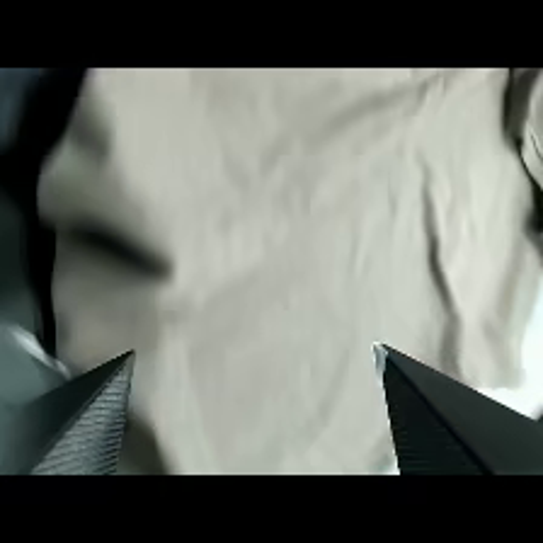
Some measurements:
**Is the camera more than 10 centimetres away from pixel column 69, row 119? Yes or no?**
Yes.

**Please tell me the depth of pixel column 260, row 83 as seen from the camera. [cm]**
Roughly 30.1 centimetres.

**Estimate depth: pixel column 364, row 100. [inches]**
Roughly 14.2 inches.

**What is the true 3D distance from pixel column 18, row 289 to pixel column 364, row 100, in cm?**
Roughly 23.7 centimetres.

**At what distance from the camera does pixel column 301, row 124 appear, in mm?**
Roughly 329 millimetres.

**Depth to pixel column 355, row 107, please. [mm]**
Roughly 357 millimetres.

